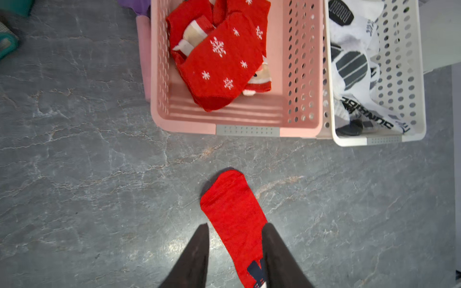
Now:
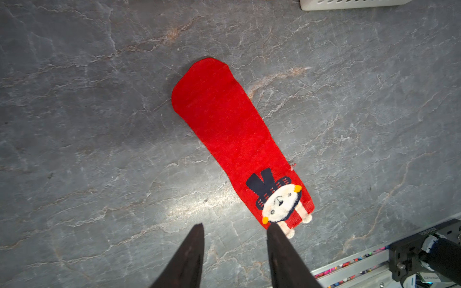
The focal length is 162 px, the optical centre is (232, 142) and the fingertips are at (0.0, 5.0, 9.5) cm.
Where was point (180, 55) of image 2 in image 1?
[211, 166]
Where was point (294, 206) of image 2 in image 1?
out of view
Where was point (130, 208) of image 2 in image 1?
[152, 286]
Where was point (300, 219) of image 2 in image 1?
out of view
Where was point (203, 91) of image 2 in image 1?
[224, 194]
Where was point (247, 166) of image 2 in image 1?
[249, 254]
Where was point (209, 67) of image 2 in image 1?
[230, 176]
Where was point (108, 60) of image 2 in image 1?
[160, 169]
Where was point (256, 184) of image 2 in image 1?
[255, 270]
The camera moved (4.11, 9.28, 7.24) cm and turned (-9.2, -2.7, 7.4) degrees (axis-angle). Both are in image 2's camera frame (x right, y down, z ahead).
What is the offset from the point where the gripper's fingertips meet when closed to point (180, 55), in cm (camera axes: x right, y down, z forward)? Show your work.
Match in image 1: (211, 166)
Lens distortion: small, but non-square pixels can throw off triangulation
Estimated depth ≈ 18.9 cm
Right of the camera ≈ -6.0 cm
Down from the camera ≈ -9.5 cm
Offset = (right, down, depth) − fingertips = (-6.0, -9.5, 18.9) − (0.0, 5.0, 9.5) = (-6.0, -14.5, 9.4) cm
Would the fingertips close on that exact spot? no
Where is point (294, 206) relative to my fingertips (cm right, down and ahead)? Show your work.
Match in image 1: out of view, so can't triangulate
Estimated depth ≈ 23.8 cm
Right of the camera ≈ 9.2 cm
Down from the camera ≈ 8.8 cm
Offset = (right, down, depth) − fingertips = (9.2, 8.8, 23.8) − (0.0, 5.0, 9.5) = (9.2, 3.8, 14.3) cm
Would the fingertips close on that exact spot? no
